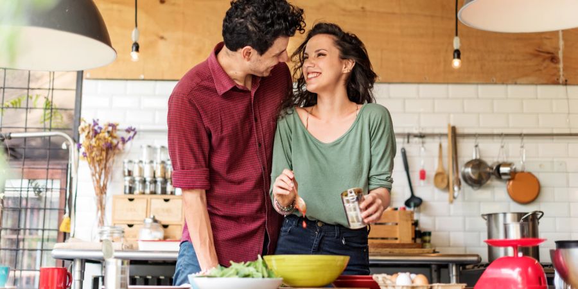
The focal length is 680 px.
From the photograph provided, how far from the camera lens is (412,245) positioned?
4.72 meters

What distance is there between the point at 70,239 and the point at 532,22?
320 cm

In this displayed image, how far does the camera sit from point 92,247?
434 cm

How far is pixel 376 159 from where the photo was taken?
2463 mm

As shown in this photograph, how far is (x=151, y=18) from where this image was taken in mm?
5551

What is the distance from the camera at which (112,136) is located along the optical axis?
525 centimetres

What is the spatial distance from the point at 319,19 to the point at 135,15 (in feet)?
4.66

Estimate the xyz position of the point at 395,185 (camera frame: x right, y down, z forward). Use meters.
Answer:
(0.85, 0.33, 5.39)

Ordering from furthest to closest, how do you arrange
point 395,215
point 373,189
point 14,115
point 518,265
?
point 14,115
point 395,215
point 373,189
point 518,265

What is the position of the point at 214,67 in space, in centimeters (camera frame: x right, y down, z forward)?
(-28, -29, 257)

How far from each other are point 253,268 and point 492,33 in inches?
177

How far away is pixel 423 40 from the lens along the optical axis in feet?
18.3

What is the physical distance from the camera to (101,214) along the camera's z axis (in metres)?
5.15

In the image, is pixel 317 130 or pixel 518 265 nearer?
pixel 518 265

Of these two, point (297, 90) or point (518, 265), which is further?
point (297, 90)

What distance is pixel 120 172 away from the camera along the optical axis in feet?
17.6

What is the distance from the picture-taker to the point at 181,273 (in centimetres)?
246

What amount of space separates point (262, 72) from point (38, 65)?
2.89 ft

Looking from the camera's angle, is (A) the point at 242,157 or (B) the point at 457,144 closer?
(A) the point at 242,157

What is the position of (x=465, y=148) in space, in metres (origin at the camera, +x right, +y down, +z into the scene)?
(1.41, 0.03, 5.44)

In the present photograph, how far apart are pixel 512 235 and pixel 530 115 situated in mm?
1823

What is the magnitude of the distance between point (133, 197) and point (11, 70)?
1666 millimetres

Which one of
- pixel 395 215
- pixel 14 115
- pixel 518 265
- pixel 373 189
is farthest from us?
pixel 14 115
